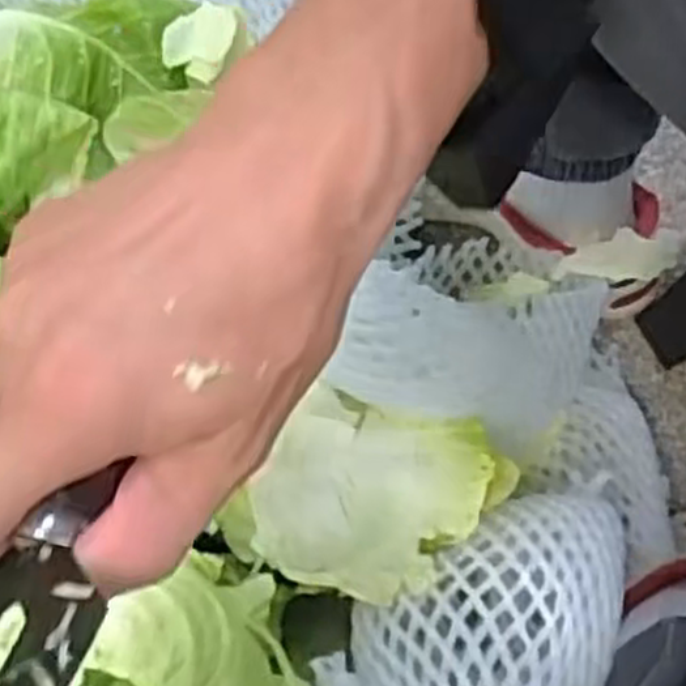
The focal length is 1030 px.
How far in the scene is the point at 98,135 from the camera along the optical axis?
0.580 m

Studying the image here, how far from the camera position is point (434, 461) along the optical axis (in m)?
0.567

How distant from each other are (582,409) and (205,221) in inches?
17.98

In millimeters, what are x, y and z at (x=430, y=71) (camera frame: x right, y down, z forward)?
(22, -70, 258)

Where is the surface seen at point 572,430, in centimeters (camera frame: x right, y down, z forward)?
(14.5, 5.4, 65.4)

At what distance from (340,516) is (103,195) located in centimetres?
34.8

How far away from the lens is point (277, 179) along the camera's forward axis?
0.248 m

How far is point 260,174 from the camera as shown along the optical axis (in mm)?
248

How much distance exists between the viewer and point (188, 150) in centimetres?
26.0

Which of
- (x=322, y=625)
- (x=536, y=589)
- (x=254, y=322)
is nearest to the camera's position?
(x=254, y=322)

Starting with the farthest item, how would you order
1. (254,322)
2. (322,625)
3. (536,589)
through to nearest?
1. (322,625)
2. (536,589)
3. (254,322)

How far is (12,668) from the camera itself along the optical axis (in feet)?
0.776

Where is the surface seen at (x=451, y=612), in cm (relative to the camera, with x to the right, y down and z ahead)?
(5.3, 13.1, 51.8)

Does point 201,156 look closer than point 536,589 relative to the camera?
Yes

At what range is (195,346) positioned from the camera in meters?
0.240

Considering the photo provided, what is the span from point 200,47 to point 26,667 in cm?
45.1

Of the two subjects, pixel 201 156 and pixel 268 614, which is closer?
pixel 201 156

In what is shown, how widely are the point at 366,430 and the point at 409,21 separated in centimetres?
35.1

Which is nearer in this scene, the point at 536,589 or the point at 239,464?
the point at 239,464

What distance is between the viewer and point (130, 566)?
0.249 metres

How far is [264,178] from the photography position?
0.248 metres

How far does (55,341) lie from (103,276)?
0.019 metres

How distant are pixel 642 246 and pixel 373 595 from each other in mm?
272
